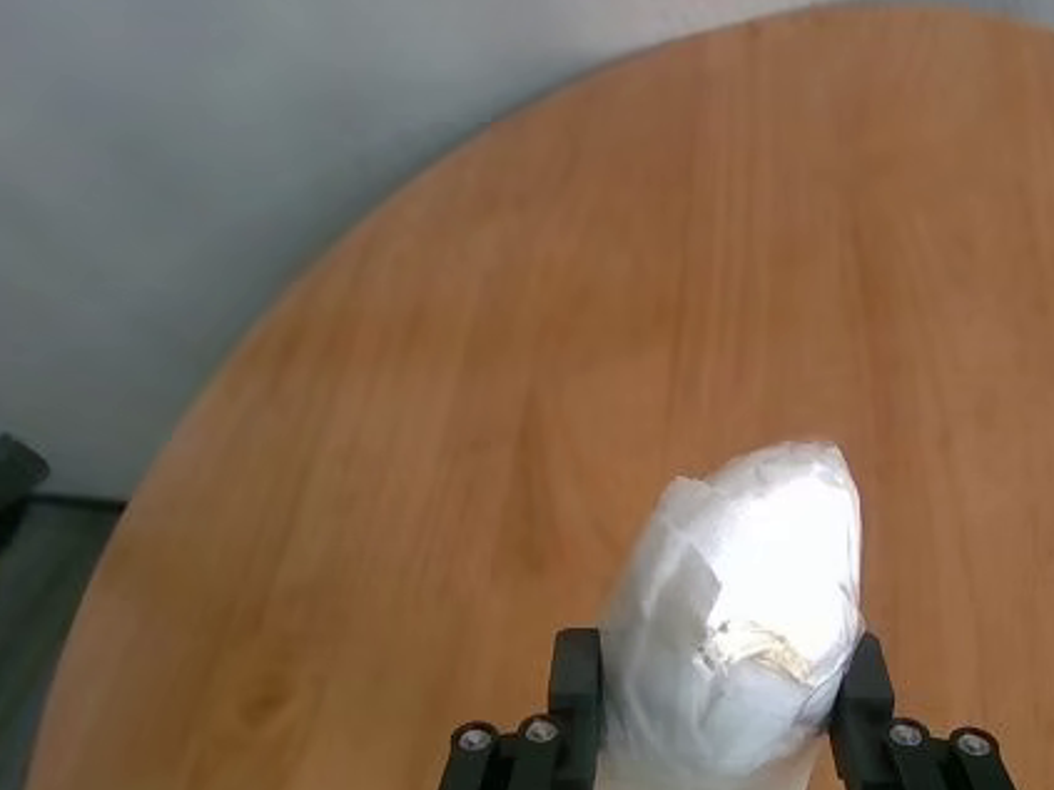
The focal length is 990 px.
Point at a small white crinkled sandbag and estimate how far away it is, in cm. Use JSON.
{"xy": [731, 626], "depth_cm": 13.5}
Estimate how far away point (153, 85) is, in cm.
78.9
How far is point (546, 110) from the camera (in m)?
0.613
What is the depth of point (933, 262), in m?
0.387
